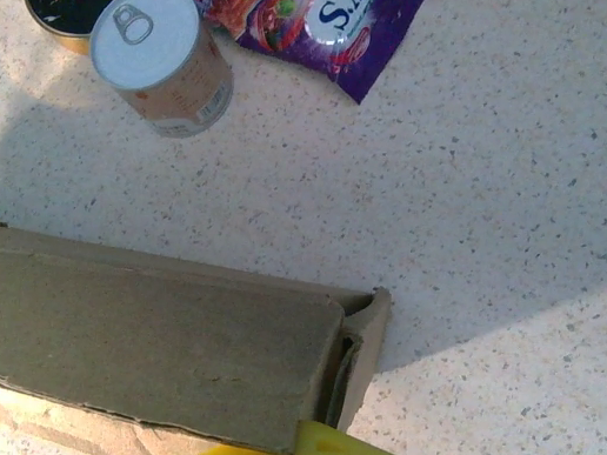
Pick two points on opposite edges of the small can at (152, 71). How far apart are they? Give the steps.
Actual span ≈ 6.5 cm
Edge pixels: (125, 99), (201, 23)
Span in the image = √((201 − 125)² + (99 − 23)²) = 107 px
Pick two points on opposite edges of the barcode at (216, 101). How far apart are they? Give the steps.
Actual span ≈ 2.8 cm
Edge pixels: (202, 120), (227, 89)
Span in the image = √((227 − 202)² + (120 − 89)²) = 40 px
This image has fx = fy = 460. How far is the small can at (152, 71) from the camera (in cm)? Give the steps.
Depth = focal length × actual span ÷ span in the image = 460 × 6.5 ÷ 107 = 27.9 cm
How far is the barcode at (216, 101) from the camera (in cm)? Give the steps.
Depth = focal length × actual span ÷ span in the image = 460 × 2.8 ÷ 40 = 32.2 cm
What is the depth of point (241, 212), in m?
0.310
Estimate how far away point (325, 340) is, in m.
0.099
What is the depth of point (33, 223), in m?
0.348
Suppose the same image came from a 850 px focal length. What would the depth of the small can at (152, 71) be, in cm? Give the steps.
Depth = focal length × actual span ÷ span in the image = 850 × 6.5 ÷ 107 = 51.6 cm
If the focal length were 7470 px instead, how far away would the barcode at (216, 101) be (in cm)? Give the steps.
Depth = focal length × actual span ÷ span in the image = 7470 × 2.8 ÷ 40 = 522.9 cm
